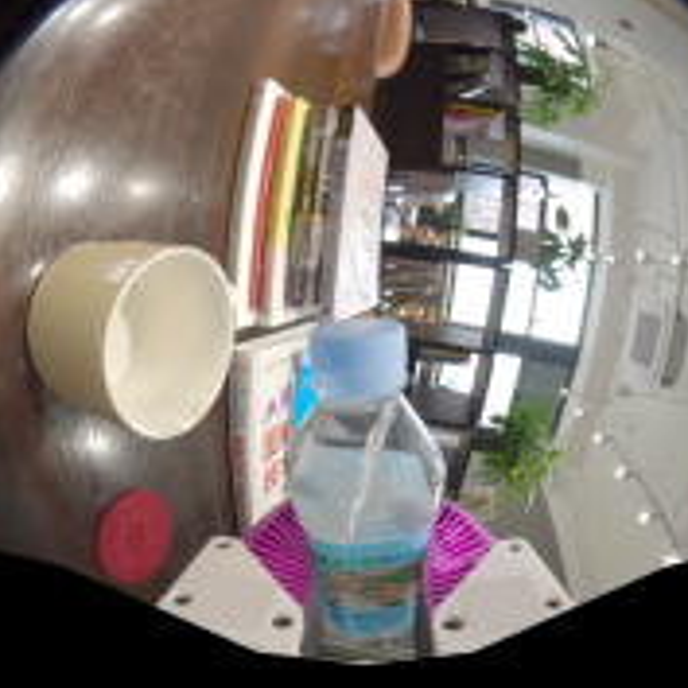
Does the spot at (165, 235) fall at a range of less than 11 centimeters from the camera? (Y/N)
N

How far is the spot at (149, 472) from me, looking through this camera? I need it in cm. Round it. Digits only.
22

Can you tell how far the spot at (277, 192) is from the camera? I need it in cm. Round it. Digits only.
29

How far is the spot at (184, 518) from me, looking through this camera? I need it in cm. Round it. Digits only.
26

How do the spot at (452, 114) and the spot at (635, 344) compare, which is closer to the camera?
spot at (452, 114)

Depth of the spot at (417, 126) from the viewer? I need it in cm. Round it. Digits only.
123

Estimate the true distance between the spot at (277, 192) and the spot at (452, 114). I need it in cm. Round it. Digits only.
137

